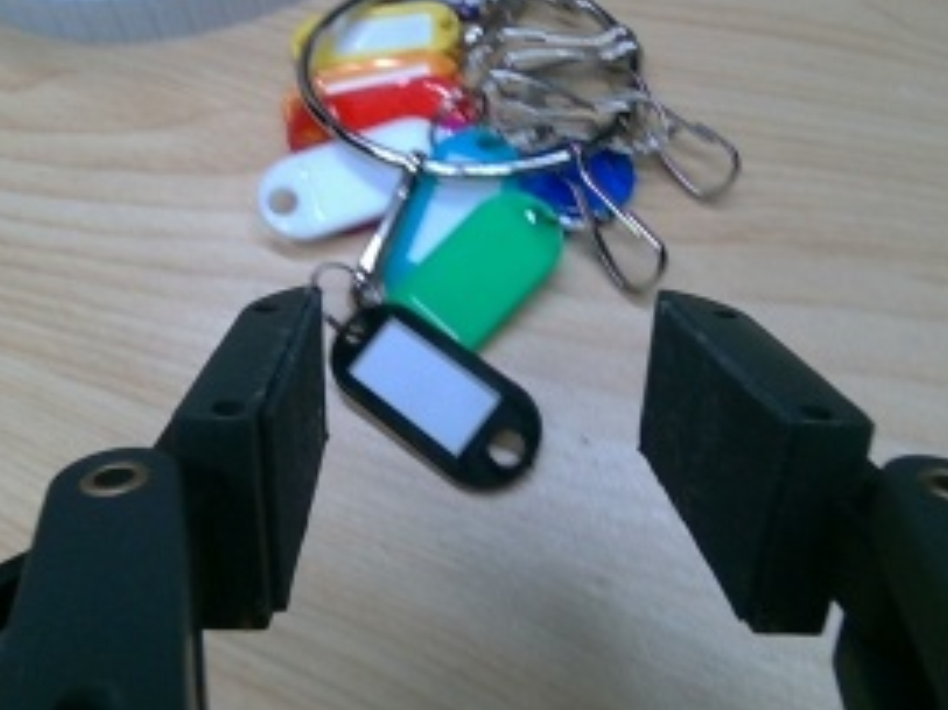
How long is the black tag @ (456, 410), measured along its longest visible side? around 4.7 centimetres
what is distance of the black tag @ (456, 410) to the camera around 14.6 centimetres
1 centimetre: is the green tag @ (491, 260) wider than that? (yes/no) yes
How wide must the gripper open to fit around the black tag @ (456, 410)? around 2.3 centimetres
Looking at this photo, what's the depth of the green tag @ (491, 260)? around 16.1 centimetres
